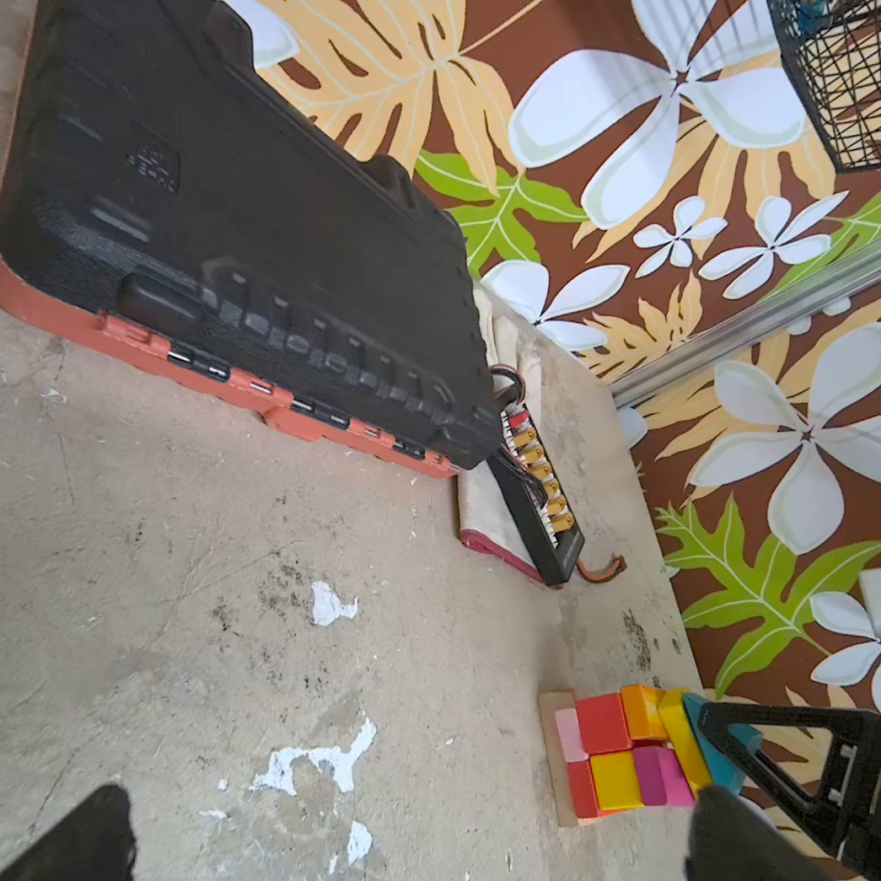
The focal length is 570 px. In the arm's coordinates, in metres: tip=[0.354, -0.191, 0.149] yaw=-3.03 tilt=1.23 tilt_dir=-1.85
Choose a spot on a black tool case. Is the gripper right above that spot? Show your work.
Black tool case: at (187, 212)
Where the gripper would land: (75, 870)
Error right in the picture ≈ -0.044 m (measured parallel to the ground, though from here the point appears right of the landing spot)
Error up in the picture ≈ 0.198 m
Picture right, in the arm's axes = (cos(yaw), sin(yaw)) = (cos(-3.03), sin(-3.03)) = (-0.994, -0.111)
Picture up, in the arm's axes = (-sin(yaw), cos(yaw)) = (0.111, -0.994)
Move = error right × picture right + error up × picture up = -0.044 × (-0.994, -0.111) + 0.198 × (0.111, -0.994) = (0.066, -0.192) m
New position = tip + move = (0.354, -0.191) + (0.066, -0.192) = (0.420, -0.383) m
Distance to move = √(0.066² + (-0.192)²) = 0.203 m
Lined up (within 0.02 m)? 0.203 ≥ 0.02, so no
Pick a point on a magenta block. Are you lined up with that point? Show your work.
Magenta block: at (664, 788)
Where the gripper would land: (75, 870)
Error right in the picture ≈ 0.276 m
Error up in the picture ≈ 0.041 m
Picture right, in the arm's axes = (cos(yaw), sin(yaw)) = (cos(-3.03), sin(-3.03)) = (-0.994, -0.111)
Picture up, in the arm's axes = (-sin(yaw), cos(yaw)) = (0.111, -0.994)
Move = error right × picture right + error up × picture up = 0.276 × (-0.994, -0.111) + 0.041 × (0.111, -0.994) = (-0.270, -0.071) m
New position = tip + move = (0.354, -0.191) + (-0.270, -0.071) = (0.084, -0.262) m
Distance to move = √((-0.270)² + (-0.071)²) = 0.279 m
Lined up (within 0.02 m)? 0.279 ≥ 0.02, so no
